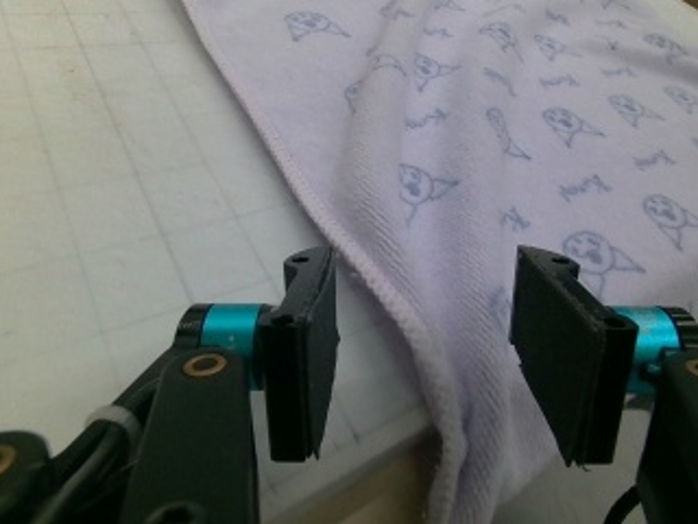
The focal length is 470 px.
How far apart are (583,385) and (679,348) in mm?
17

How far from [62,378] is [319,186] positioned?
8.3cm

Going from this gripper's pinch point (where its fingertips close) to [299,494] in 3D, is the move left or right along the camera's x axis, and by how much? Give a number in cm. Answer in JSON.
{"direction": "left", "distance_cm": 2.8}

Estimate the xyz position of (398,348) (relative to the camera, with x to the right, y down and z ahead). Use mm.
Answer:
(11, 19, 105)

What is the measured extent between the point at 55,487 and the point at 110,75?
0.151m

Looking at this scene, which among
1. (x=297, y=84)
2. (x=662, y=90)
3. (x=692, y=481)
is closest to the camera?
(x=692, y=481)

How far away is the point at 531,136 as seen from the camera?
198 mm

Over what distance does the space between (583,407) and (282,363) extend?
0.046 meters

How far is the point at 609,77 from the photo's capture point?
25.4 cm

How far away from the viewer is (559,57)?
253 mm

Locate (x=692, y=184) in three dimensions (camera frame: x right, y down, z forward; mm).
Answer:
(159, -36, 207)

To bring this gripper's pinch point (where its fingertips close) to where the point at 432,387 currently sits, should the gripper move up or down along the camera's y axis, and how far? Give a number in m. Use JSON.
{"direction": "down", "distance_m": 0.019}

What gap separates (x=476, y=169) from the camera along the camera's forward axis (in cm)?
16.9

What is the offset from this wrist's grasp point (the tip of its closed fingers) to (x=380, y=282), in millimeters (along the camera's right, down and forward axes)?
(-10, -1, 0)

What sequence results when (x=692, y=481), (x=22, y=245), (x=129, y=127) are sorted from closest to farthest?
(x=692, y=481) < (x=22, y=245) < (x=129, y=127)

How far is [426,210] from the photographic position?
152mm

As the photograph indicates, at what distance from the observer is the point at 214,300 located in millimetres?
120

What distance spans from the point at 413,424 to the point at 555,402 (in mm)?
32

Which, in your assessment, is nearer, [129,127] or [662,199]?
[129,127]

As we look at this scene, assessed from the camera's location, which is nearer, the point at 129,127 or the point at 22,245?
the point at 22,245

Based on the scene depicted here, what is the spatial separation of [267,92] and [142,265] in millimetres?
87

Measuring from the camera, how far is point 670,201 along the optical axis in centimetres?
19.4

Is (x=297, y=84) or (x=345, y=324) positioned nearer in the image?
(x=345, y=324)

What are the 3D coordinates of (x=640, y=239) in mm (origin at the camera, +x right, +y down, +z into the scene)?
(112, -9, 174)

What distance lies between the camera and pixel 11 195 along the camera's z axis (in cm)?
12.8

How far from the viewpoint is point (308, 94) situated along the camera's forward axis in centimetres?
18.2

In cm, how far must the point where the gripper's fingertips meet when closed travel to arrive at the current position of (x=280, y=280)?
3.9
